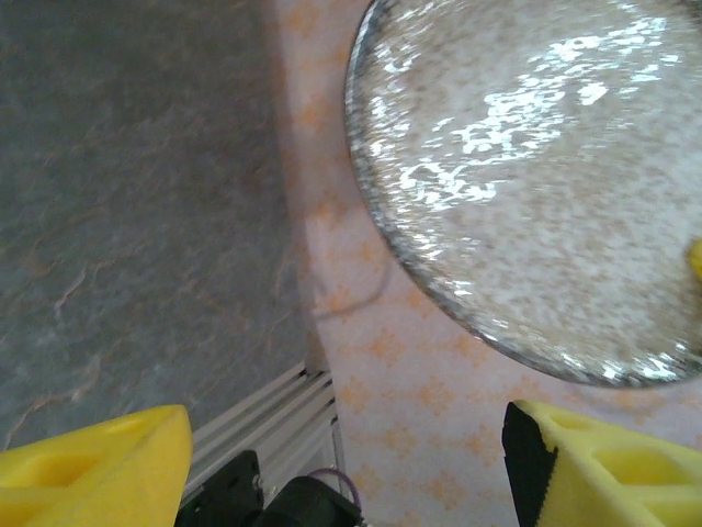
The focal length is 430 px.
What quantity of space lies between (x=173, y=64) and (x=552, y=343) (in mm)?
414

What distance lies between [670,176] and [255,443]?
0.45m

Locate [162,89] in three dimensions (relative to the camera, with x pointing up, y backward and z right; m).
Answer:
(0.165, -0.403, -0.172)

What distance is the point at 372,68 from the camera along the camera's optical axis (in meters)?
0.23

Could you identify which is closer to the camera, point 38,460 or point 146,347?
point 38,460

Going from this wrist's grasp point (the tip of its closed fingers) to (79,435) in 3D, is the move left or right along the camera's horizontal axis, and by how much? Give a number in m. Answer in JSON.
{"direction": "left", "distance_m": 0.049}

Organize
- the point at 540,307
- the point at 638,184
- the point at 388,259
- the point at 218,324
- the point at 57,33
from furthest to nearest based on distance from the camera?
the point at 388,259
the point at 218,324
the point at 57,33
the point at 638,184
the point at 540,307

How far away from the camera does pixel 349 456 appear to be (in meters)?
0.68

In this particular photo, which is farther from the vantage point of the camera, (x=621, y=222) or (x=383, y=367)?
(x=383, y=367)

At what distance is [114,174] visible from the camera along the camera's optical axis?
346mm

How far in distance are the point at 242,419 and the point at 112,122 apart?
1.051 feet

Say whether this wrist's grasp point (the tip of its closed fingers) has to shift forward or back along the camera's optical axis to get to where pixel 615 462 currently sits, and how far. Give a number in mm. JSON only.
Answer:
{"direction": "back", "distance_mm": 24}

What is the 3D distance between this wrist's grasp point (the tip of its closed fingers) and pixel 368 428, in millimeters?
612

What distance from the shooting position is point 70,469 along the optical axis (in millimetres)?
74

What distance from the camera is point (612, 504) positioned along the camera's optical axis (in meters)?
0.06

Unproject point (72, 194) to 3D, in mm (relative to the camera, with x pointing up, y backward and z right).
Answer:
(51, -313, -199)

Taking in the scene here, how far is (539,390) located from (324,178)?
0.42m

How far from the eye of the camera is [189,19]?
1.466 feet

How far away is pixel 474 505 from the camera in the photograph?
2.017 feet

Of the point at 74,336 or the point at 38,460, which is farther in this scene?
the point at 74,336

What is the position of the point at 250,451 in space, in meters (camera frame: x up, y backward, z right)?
(-0.203, -0.465, -0.103)

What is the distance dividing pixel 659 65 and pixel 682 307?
0.473ft

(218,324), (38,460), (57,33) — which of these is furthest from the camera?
(218,324)

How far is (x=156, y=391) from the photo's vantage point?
14.38 inches

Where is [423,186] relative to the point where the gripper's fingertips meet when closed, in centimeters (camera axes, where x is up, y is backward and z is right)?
(7.6, -13.3, 4.0)

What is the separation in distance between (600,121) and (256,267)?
38.1 centimetres

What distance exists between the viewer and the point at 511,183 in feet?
0.78
